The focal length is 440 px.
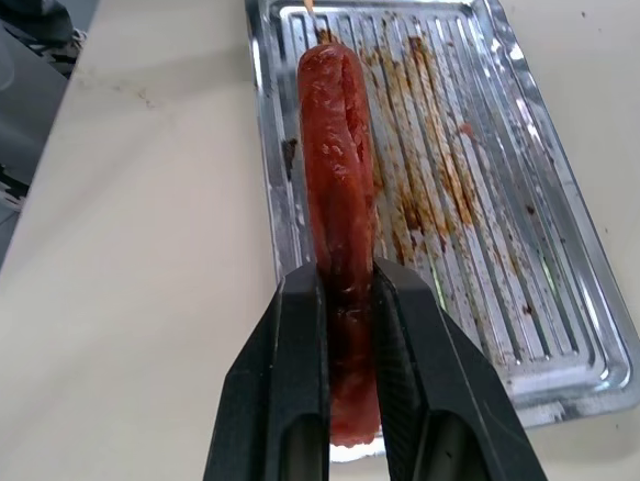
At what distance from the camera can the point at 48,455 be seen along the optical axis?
14.4 cm

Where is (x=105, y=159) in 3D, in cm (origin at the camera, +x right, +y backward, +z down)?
(-9.3, -18.8, -3.5)

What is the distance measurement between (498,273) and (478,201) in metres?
0.04

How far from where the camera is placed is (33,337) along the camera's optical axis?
15.6cm

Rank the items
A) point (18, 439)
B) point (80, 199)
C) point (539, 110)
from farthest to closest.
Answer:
point (539, 110) → point (80, 199) → point (18, 439)

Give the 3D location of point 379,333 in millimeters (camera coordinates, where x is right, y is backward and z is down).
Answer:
(11, -80, 17)

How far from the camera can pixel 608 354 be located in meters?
0.17

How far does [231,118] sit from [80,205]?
0.08m

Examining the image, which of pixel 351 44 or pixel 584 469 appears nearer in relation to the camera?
pixel 584 469

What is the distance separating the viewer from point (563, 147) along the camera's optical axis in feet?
0.72

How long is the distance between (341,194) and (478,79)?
7.02 inches

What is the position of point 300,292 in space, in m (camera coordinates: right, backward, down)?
(-0.003, -0.077, 0.009)

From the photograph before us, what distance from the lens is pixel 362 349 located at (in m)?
0.09

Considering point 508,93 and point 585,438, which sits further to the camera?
point 508,93

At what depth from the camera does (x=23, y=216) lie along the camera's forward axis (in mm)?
171

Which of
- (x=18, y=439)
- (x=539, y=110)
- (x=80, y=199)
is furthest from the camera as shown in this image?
(x=539, y=110)

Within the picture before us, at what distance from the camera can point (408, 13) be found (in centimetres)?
23.9

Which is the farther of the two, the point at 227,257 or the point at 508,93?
the point at 508,93

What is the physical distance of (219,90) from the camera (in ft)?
0.68

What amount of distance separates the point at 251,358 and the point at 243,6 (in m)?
0.22

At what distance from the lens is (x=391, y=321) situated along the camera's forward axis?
0.07 m

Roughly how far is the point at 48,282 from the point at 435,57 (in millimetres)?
213

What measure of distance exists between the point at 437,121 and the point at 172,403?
0.17m
